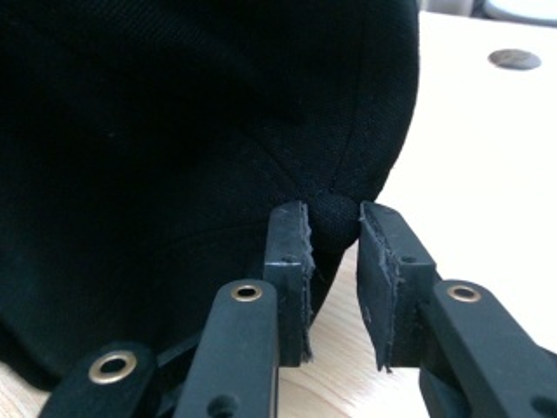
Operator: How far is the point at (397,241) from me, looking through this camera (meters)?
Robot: 0.083 m
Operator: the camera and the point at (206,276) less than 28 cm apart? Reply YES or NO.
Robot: YES
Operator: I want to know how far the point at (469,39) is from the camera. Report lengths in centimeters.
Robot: 39.6 cm
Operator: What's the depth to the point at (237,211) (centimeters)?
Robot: 12.8 cm
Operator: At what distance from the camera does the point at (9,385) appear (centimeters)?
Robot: 19.7 cm
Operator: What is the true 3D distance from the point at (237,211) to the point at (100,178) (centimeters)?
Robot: 4.2 cm
